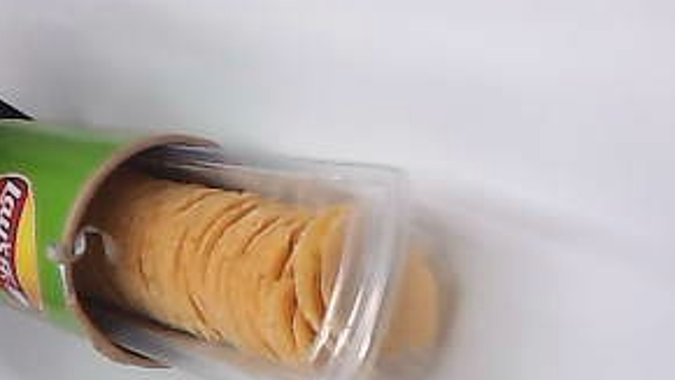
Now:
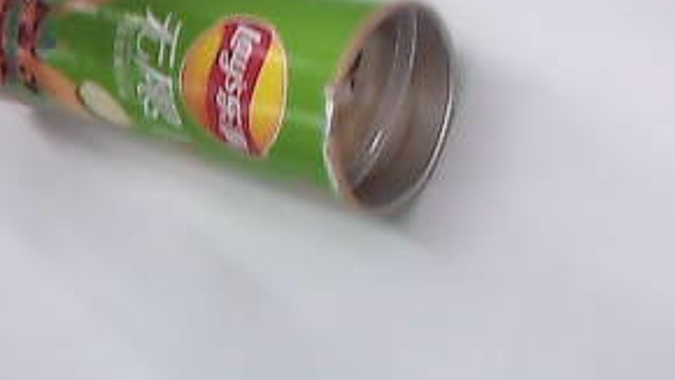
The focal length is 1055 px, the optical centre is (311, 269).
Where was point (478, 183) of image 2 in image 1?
hidden
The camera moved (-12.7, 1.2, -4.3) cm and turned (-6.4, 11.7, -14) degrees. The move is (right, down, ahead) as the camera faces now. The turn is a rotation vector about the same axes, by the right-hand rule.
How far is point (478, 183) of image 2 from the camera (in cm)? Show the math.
In image 1: hidden, so can't triangulate
Depth by eye ≈ 35.5 cm
